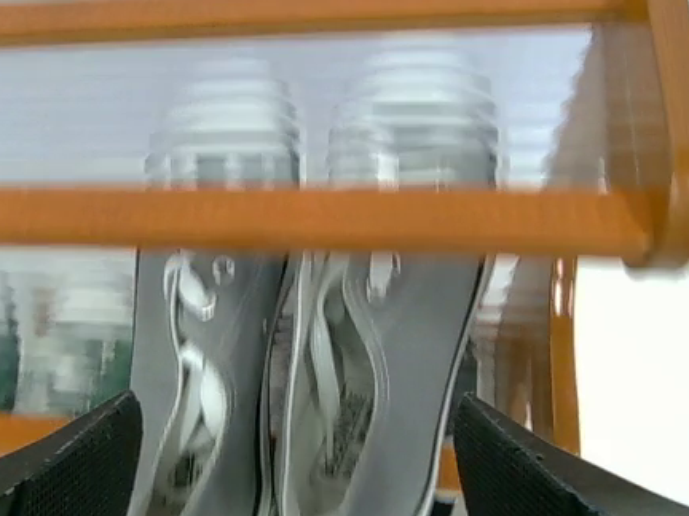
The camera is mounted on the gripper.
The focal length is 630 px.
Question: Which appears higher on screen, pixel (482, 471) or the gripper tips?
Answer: In the image, the gripper tips appear higher than pixel (482, 471).

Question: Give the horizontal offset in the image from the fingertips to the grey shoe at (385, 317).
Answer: For the grey shoe at (385, 317): 3.2cm right.

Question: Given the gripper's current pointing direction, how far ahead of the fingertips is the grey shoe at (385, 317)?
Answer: Looks like 7.6cm.

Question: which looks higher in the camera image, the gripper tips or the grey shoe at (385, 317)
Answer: The grey shoe at (385, 317) is higher in the camera image.

